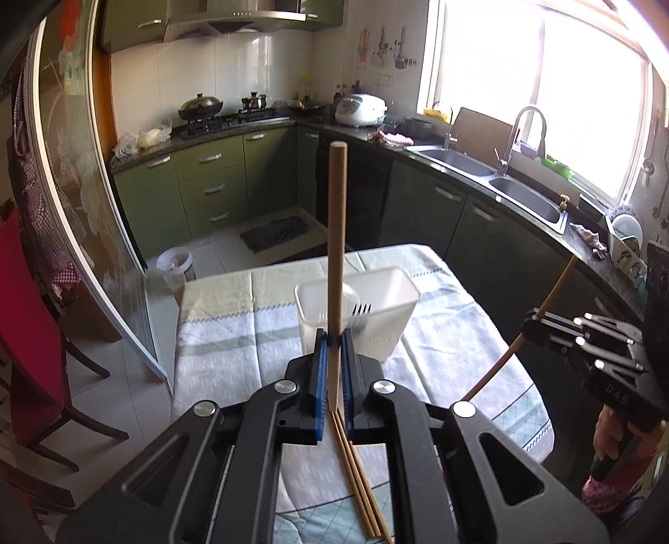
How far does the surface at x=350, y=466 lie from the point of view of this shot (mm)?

272

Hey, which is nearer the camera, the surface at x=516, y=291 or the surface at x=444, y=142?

surface at x=516, y=291

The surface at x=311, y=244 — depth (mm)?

1805

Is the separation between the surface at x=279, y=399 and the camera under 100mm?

yes

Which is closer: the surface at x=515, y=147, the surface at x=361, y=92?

surface at x=515, y=147

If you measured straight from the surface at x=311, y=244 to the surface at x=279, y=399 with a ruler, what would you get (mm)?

1755

